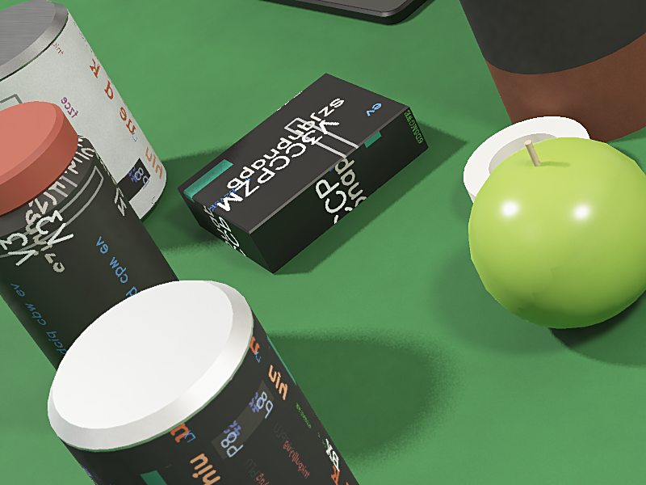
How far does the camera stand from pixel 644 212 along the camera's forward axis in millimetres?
481

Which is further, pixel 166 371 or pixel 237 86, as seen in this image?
pixel 237 86

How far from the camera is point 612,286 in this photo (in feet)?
1.570

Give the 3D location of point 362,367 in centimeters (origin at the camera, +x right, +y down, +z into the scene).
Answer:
(1.6, 4.9, 54.9)

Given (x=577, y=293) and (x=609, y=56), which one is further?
(x=609, y=56)

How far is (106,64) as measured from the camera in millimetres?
871

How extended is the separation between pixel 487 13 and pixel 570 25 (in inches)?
1.37

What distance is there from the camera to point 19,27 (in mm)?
668

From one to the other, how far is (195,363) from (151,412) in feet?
0.062

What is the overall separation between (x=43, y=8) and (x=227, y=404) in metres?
0.349

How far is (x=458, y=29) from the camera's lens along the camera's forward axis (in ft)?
2.359

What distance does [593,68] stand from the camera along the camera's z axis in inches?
22.48

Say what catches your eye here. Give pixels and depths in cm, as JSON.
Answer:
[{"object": "box", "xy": [303, 170], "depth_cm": 62.8}]

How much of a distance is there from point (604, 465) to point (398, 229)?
0.586 feet

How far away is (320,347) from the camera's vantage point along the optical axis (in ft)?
1.867

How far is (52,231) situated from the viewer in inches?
20.13

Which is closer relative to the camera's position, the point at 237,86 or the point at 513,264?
the point at 513,264

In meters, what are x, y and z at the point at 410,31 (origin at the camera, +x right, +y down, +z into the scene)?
(0.046, -0.111, 0.738)
